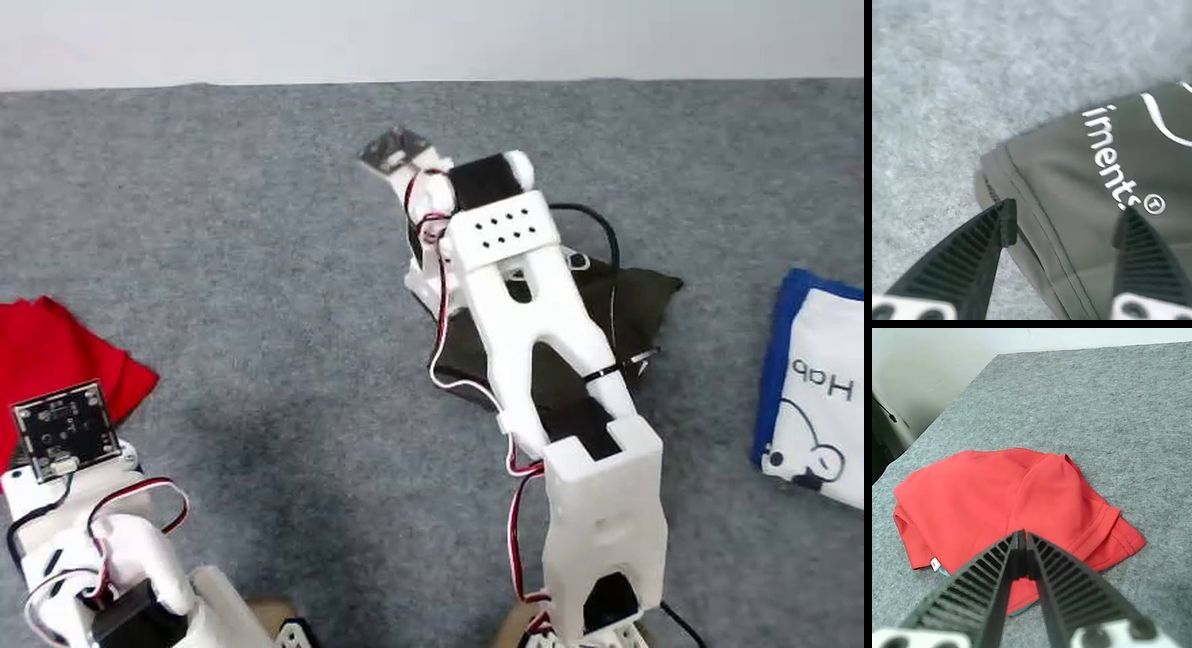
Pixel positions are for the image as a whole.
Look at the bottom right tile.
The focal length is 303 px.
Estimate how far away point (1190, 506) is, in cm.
26.4
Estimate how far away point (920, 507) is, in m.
0.30
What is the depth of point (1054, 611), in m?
0.08
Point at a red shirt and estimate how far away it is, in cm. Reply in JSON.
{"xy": [985, 500], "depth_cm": 28.0}
